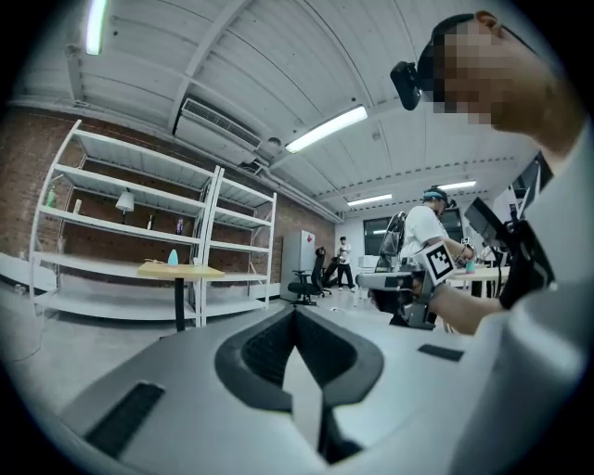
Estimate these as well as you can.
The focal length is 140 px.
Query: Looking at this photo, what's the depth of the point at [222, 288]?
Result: Approximately 6.9ft.
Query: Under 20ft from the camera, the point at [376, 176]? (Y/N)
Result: Y.
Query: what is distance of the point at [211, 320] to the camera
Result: Approximately 5.0ft.
